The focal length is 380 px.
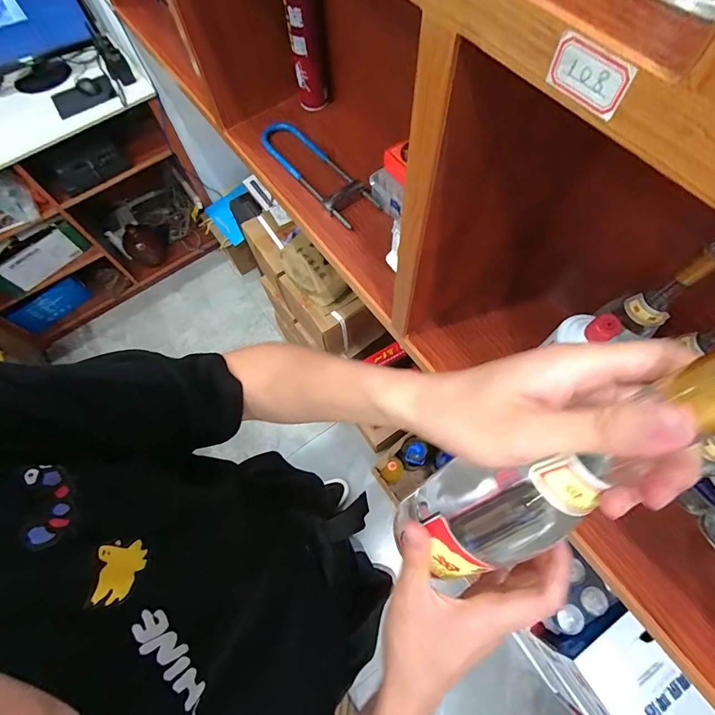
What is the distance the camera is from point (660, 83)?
172 mm

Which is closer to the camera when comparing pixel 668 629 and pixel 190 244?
pixel 668 629

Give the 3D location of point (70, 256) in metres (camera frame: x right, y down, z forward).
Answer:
(-1.213, -0.428, 1.621)

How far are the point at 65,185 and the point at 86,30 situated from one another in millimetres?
516

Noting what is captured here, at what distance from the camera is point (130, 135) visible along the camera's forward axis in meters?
1.384

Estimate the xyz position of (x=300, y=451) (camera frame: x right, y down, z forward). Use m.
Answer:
(-0.239, 0.396, 1.605)

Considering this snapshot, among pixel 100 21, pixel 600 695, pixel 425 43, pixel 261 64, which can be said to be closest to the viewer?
pixel 425 43

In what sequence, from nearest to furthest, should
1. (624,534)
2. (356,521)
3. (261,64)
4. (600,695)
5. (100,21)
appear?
(356,521) → (624,534) → (600,695) → (261,64) → (100,21)

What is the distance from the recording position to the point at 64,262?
5.340 ft

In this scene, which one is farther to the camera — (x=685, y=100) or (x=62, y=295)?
(x=62, y=295)

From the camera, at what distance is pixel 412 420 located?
222 millimetres

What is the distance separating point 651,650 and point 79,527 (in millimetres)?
1054

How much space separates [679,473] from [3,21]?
1.964 meters

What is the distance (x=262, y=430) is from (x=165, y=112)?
1.331 meters

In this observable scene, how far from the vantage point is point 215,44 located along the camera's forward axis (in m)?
1.080

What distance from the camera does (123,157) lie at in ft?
4.641

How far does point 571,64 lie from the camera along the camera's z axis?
19.6 cm

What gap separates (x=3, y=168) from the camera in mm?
1266

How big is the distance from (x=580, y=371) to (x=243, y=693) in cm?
26.7

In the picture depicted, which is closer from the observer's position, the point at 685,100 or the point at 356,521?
the point at 685,100

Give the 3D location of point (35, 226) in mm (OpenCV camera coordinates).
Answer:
(-1226, -499, 1456)

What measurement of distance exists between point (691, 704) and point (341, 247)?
108.5cm

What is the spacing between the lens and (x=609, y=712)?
76.1cm
